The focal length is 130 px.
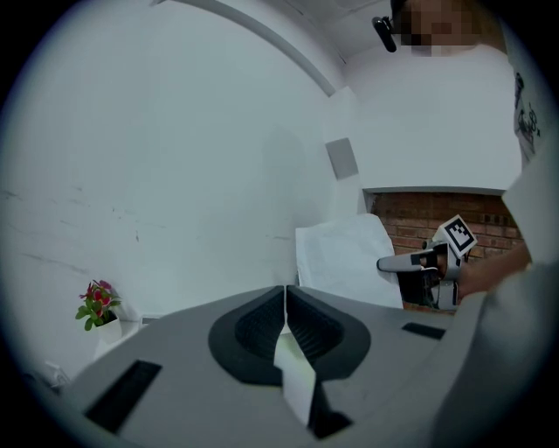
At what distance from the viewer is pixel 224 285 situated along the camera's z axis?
390 millimetres

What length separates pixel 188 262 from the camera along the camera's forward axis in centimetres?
32.1

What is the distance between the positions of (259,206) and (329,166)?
0.540 meters

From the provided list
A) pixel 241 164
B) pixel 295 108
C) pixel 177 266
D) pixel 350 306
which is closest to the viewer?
pixel 350 306

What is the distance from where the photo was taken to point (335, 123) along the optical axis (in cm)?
66.0

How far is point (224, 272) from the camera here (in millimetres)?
390

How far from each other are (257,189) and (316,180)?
35.9 cm

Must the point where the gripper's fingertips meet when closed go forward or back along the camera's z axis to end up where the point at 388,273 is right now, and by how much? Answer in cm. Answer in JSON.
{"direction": "forward", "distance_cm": 7.8}

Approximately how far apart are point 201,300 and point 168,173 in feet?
1.258

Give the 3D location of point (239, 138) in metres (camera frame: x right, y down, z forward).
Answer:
(-0.143, -0.284, 0.391)

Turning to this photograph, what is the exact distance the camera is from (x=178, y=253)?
11.95 inches

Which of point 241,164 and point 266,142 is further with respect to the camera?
point 266,142

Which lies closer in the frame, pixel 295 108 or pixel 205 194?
pixel 205 194

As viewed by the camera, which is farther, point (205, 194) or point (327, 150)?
point (327, 150)

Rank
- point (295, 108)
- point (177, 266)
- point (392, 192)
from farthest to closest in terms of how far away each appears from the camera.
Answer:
point (392, 192) > point (295, 108) > point (177, 266)

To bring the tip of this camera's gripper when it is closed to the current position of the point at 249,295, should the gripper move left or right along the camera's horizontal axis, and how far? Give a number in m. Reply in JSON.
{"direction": "left", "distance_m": 0.032}

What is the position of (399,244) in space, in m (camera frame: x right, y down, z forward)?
(0.684, 0.128, 0.614)

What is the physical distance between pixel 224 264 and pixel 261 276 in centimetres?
15.7

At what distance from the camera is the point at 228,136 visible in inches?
14.43

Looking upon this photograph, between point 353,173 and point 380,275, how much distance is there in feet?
2.215

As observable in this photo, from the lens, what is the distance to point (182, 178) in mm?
300

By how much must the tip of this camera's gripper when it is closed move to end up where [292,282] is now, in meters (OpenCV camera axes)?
(0.039, 0.228, 0.480)

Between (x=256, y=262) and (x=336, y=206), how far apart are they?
1.899 feet

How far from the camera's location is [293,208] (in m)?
0.572

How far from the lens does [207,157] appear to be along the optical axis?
0.336 meters

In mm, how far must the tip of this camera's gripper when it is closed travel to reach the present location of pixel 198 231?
337

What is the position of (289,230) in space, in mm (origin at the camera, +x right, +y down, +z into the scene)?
(32, 34, 563)
